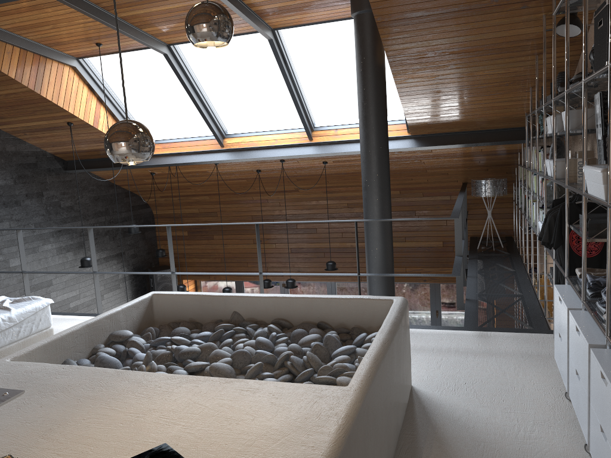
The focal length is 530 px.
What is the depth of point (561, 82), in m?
4.314
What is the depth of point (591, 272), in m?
3.161
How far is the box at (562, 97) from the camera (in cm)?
439.7
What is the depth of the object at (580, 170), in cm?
336.7
